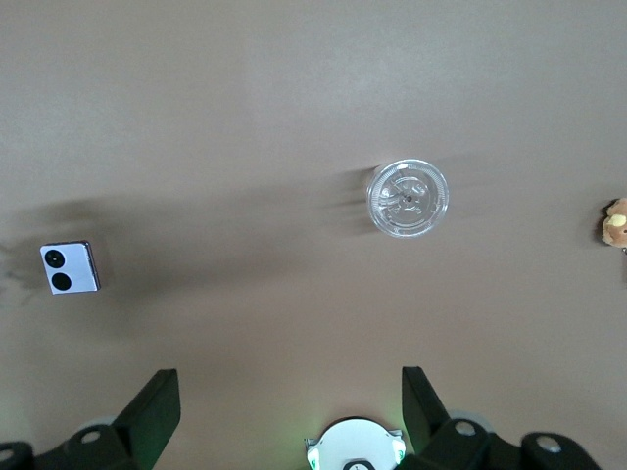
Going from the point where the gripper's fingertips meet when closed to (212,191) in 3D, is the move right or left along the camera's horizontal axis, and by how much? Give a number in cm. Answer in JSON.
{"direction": "left", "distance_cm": 15.2}

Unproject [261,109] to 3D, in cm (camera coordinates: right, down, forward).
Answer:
(-8.1, -18.9, 56.1)

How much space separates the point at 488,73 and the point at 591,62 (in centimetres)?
14.8

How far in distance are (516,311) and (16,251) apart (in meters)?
0.851

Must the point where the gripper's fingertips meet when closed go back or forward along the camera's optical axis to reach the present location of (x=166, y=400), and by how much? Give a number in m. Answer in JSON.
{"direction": "back", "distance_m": 0.027}

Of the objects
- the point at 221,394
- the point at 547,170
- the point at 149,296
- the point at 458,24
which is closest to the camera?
the point at 458,24

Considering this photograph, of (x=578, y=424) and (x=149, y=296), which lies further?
(x=578, y=424)

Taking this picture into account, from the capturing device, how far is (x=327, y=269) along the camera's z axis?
2.072 feet

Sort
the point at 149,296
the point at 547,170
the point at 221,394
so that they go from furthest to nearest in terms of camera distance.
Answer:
the point at 221,394 > the point at 149,296 > the point at 547,170

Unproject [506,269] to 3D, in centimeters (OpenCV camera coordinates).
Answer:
(31.9, 5.6, 63.2)

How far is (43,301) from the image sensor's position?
64.6 cm

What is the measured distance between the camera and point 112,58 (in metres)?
0.541

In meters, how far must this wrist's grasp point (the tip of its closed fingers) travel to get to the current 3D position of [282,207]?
0.453

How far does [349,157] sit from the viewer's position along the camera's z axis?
581 mm

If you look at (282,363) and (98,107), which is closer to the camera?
(98,107)

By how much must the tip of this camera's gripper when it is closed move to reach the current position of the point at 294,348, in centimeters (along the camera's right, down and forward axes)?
(-2.7, 13.8, 50.8)

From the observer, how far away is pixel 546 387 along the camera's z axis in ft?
2.283

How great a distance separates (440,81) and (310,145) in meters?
0.212

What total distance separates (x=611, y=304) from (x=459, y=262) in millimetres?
284

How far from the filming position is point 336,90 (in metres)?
0.555

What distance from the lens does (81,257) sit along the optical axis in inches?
23.82

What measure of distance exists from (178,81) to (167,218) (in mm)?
209

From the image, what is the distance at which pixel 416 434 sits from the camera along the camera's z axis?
13.0 cm

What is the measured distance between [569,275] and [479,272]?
155mm

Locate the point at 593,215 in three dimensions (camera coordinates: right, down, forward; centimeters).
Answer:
(44.8, -3.3, 60.7)

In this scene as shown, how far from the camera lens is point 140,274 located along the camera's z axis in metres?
0.633

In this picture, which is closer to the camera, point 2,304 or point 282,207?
point 282,207
